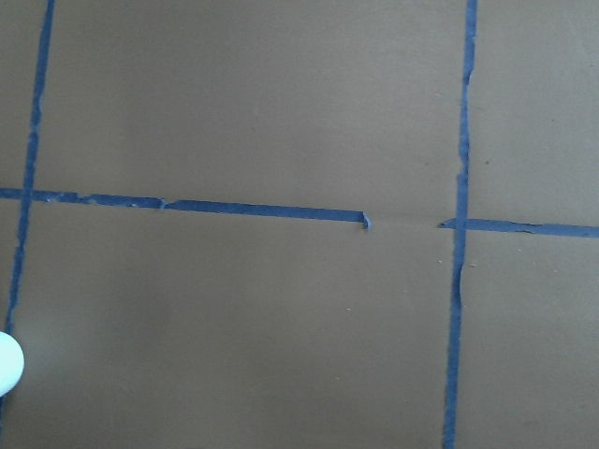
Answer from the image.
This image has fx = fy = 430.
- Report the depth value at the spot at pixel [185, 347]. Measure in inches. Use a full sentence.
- The distance between the lens and the spot at pixel [185, 347] is 15.0 inches.
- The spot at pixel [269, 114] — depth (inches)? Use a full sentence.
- Relative to the camera, the spot at pixel [269, 114] sits at a depth of 15.6 inches.
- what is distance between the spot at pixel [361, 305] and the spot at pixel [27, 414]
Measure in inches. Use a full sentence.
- The spot at pixel [361, 305] and the spot at pixel [27, 414] sit about 12.1 inches from each other.
